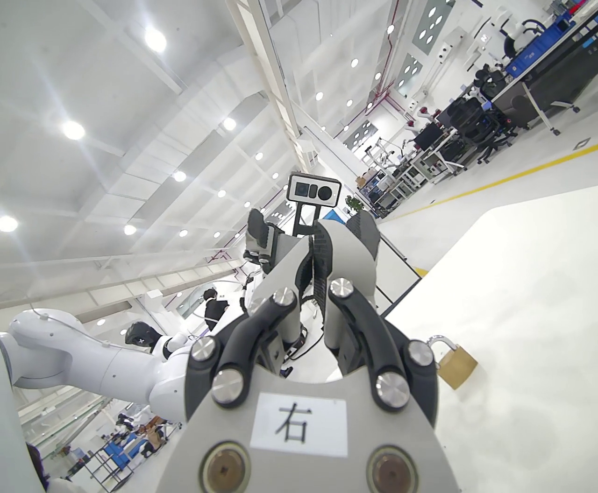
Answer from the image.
Give the 3D distance separating the spot at x=447, y=210 and the spot at x=155, y=251. Give it in cm. Tell me briefly.
Answer:
~569 cm
Going by depth from the camera, is the spot at x=339, y=129 the nearer one relative to the spot at x=447, y=210? (yes/no)
Answer:
no
The spot at x=142, y=204: less than 810 cm from camera? (yes/no)
Answer:
yes
I'm checking: the spot at x=465, y=282 further than 20 cm from the camera? (yes/no)
Answer:
yes
Could you work out the distance between the spot at x=468, y=298 and the spot at x=465, y=282 (cm)? Tell me briefly.
Answer:
Around 5 cm.
